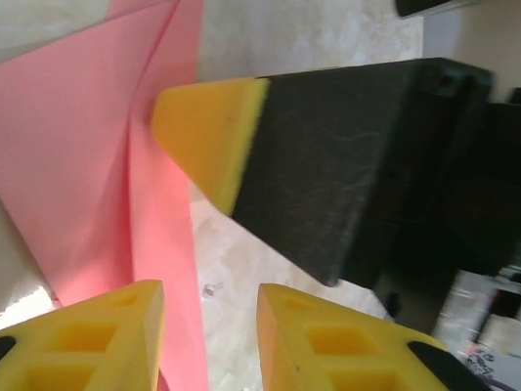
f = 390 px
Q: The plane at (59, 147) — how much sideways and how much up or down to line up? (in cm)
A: left by 4.0 centimeters / up by 3.1 centimeters
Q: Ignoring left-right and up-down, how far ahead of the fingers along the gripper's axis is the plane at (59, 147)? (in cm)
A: 2.3 centimeters
